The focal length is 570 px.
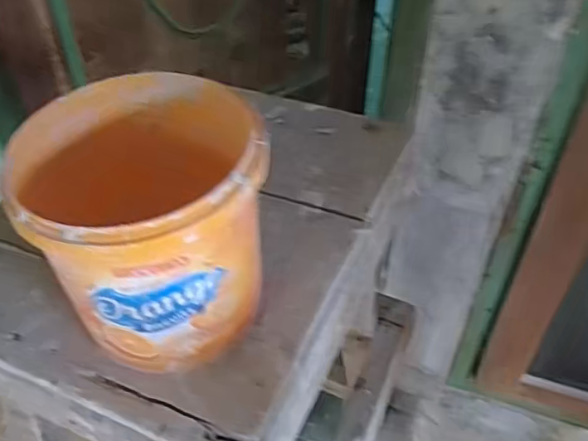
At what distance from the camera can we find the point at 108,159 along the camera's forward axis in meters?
0.425

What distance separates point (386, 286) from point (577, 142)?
41.2 centimetres

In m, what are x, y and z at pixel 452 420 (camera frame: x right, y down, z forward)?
(0.336, 0.426, 1.239)

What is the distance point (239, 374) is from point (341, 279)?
0.125 m

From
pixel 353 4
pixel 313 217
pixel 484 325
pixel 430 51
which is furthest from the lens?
pixel 353 4

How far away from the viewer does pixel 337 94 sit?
133.7cm

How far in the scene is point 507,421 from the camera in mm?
1188

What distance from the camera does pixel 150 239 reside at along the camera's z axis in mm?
312

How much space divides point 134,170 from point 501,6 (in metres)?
0.460

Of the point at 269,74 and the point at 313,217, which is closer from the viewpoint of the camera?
the point at 313,217

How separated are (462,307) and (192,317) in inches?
27.84

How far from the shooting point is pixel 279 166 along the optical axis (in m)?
0.582

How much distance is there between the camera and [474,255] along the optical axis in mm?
909

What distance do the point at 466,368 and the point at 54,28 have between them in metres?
1.023

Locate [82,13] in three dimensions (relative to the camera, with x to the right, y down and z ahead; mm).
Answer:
(-408, -400, 1084)

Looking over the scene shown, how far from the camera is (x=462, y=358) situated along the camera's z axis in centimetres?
108.8

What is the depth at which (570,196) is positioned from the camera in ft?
2.554

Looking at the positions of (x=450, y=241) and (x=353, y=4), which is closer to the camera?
(x=450, y=241)

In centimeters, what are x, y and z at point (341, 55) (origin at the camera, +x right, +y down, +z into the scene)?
(10.5, -36.7, 128.6)

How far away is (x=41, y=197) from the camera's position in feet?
1.279

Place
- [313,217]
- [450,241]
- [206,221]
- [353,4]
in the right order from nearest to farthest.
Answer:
[206,221], [313,217], [450,241], [353,4]

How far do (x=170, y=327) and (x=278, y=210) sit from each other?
0.194 m

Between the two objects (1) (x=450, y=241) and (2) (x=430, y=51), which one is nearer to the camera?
(2) (x=430, y=51)
